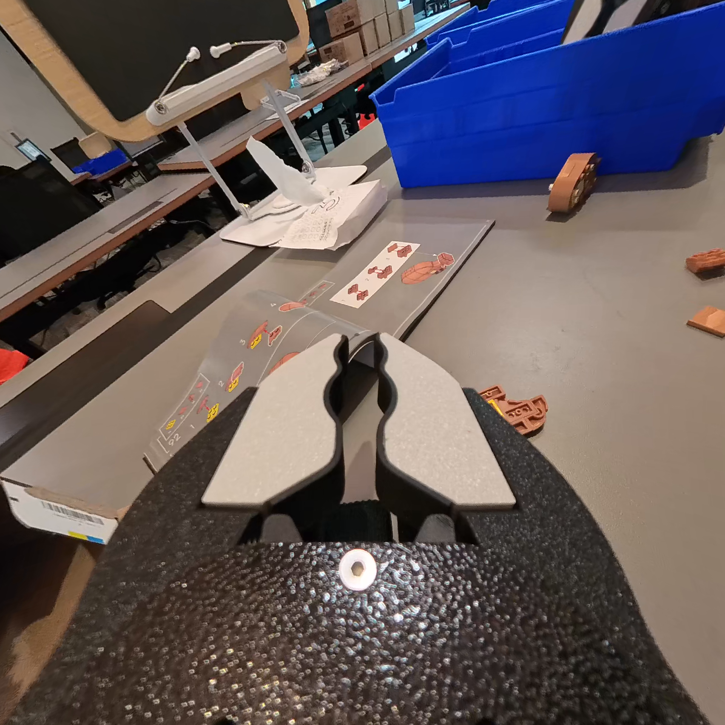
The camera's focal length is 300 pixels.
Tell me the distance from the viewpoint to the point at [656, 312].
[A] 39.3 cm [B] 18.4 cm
B
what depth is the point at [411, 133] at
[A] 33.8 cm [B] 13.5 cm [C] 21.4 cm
A
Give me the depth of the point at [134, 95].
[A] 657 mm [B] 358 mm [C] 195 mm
B
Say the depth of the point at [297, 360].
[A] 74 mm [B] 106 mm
B
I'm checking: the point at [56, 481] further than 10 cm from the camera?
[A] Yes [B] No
A
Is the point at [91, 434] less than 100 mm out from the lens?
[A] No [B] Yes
A
